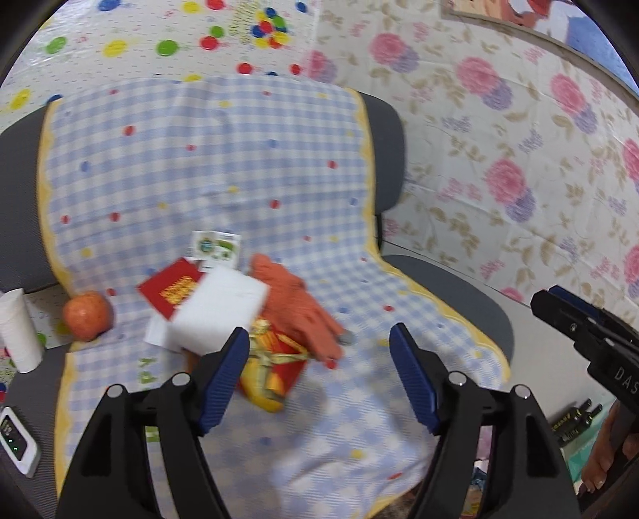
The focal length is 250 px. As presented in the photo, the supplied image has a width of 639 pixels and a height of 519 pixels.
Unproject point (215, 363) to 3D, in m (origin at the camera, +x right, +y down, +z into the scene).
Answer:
(-0.038, 0.035, 0.081)

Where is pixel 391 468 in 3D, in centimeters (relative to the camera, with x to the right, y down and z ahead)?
(6.4, 17.5, 15.7)

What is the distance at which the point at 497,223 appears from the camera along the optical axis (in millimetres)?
483

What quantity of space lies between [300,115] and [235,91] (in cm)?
11.8

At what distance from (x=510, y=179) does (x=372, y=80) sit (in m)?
0.44

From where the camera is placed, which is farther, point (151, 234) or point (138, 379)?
point (151, 234)

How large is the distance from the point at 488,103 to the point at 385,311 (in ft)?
1.79

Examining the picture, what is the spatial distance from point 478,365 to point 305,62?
875 millimetres

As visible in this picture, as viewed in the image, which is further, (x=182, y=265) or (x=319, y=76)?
(x=319, y=76)

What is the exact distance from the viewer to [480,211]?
50.3 centimetres

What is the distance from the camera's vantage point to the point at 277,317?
11.13 inches

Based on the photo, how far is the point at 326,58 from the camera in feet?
1.82

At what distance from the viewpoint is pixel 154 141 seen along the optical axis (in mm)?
233

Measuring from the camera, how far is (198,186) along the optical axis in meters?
0.30

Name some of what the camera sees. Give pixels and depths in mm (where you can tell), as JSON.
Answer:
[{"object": "white roll", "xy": [18, 331]}, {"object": "small printed carton", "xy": [218, 248], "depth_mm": 299}, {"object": "orange ball", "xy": [87, 315]}, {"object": "red packet", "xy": [172, 292], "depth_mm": 241}, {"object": "orange glove", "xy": [298, 308], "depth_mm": 282}, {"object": "blue checked cloth", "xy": [224, 160], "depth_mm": 311}]

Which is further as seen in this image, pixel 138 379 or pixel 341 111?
pixel 341 111

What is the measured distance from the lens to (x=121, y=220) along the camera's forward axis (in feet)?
0.79

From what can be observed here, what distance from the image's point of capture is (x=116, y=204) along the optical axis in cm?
22.8
